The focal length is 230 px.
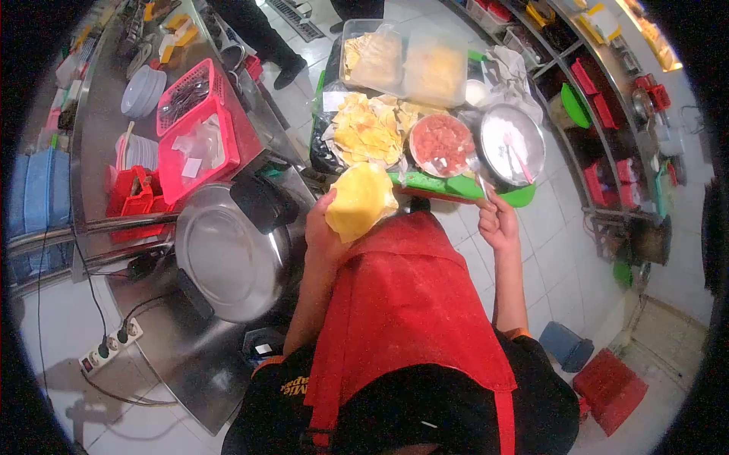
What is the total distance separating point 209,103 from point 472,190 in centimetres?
79.4

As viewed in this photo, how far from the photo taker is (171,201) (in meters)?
0.508

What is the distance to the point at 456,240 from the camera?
59.03 inches

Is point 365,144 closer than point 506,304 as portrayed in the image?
No

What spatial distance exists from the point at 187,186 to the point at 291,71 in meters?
1.307

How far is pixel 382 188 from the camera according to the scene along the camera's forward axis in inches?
14.80

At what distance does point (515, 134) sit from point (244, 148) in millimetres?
809

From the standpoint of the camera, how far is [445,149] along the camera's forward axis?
1.791 ft

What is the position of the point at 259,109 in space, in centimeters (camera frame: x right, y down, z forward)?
(-55.2, -66.2, 99.2)

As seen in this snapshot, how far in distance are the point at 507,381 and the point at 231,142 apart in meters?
0.759

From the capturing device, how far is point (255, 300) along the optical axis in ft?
1.677

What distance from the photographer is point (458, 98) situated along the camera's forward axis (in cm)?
52.2

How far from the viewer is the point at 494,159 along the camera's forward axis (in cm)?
58.3

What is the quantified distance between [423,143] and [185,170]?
29.60 inches

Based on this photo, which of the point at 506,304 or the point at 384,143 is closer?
the point at 506,304

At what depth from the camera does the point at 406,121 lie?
576 mm

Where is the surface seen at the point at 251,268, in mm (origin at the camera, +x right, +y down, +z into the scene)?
(-264, 73, 492)

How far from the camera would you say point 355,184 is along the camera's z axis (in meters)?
0.387

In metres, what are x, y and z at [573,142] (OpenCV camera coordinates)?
(1.584, -0.718, 1.128)

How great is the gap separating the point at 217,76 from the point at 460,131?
0.773m
